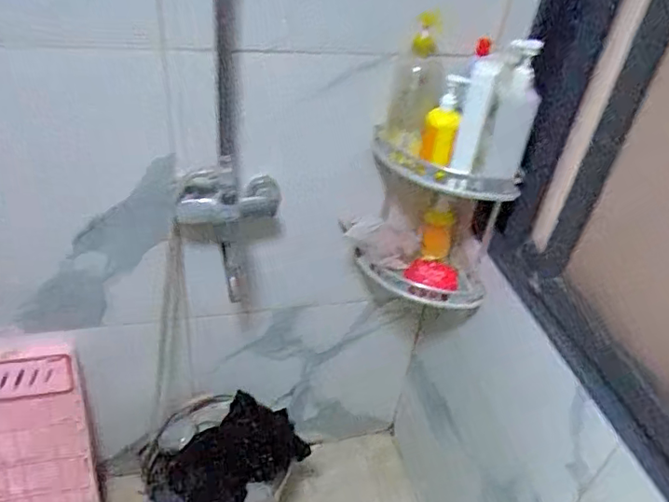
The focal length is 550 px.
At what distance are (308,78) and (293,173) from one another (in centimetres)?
26.4

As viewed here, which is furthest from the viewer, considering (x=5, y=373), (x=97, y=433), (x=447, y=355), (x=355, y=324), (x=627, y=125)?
(x=447, y=355)

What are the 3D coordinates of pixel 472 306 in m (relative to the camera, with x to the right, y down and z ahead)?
(0.285, 0.114, 1.127)

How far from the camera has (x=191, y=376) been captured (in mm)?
1339

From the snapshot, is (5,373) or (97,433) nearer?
(5,373)

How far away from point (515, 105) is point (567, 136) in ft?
0.325

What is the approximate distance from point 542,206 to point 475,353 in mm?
739

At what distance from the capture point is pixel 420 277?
1143mm

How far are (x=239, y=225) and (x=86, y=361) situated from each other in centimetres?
49.5

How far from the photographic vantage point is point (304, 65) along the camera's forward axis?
98.1 centimetres

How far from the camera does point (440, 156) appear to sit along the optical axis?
1.013m

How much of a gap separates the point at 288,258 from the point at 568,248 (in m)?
0.589

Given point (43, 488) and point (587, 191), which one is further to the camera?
point (43, 488)

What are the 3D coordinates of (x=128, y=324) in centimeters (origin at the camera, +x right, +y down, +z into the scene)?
(-44.6, 15.8, 118.4)

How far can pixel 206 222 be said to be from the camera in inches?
40.12

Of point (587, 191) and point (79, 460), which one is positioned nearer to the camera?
point (587, 191)

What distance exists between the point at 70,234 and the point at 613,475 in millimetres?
1006

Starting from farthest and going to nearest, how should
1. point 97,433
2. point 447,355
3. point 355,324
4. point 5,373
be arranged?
point 447,355
point 355,324
point 97,433
point 5,373

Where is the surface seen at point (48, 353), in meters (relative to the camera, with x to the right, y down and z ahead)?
(-0.607, 0.217, 1.164)

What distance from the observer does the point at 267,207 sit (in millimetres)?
1069

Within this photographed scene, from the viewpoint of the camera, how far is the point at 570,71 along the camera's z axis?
0.830 meters

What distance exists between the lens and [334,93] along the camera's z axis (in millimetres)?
1101

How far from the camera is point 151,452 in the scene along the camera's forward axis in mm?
1289
